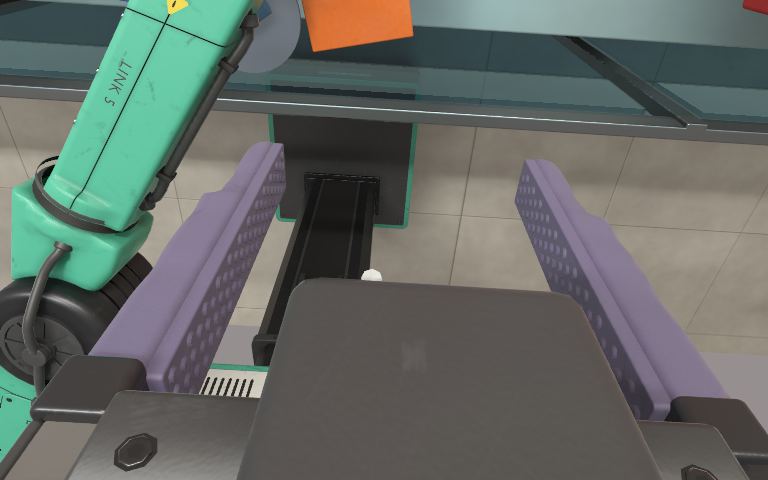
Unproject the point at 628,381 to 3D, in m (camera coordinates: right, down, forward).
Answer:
(0.044, 0.026, 0.087)

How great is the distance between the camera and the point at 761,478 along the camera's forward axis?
0.070 metres

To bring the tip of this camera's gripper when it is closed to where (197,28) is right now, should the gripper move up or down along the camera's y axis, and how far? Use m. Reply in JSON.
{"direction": "up", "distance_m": 0.086}

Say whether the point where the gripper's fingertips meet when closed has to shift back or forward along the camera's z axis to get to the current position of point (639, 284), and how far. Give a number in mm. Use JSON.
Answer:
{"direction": "back", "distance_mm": 61}

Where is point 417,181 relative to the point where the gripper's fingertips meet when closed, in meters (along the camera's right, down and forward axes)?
(0.107, -0.175, 1.457)

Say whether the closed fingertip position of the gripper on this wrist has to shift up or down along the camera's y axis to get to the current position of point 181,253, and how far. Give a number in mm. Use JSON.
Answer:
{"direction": "down", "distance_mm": 26}

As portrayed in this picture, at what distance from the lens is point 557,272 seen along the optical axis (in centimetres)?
12.6

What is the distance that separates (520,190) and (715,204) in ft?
6.052

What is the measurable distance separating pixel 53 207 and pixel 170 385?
26.5 centimetres

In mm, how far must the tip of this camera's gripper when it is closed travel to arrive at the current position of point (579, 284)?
75

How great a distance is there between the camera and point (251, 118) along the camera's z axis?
151.4 cm

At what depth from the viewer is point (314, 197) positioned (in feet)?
4.107

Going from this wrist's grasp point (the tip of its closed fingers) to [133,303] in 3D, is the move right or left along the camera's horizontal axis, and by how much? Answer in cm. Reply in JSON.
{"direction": "left", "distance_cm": 5.4}

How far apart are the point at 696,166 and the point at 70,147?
1.776 meters

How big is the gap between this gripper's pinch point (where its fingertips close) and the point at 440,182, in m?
1.479

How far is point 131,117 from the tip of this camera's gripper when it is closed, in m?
0.185

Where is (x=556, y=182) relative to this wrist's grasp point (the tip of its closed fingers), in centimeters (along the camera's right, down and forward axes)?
(4.6, 0.6, -2.0)

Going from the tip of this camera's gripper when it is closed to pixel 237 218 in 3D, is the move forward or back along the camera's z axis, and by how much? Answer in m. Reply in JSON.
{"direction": "back", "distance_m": 0.047}

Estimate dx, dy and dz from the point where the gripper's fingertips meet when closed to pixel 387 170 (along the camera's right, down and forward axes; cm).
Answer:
(0.3, -17.0, 117.0)

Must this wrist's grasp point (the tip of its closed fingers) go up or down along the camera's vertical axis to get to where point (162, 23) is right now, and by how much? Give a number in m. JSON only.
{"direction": "up", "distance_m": 0.088}
